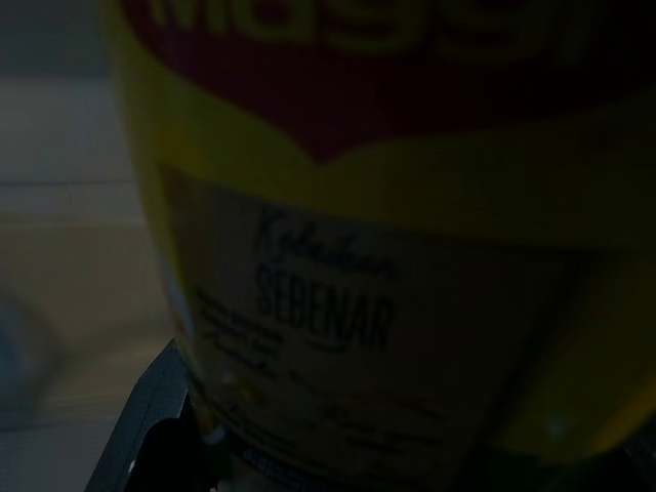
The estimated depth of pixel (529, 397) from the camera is 6 cm.
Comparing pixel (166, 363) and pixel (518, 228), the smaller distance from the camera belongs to pixel (518, 228).
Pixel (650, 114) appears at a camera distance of 4 cm.
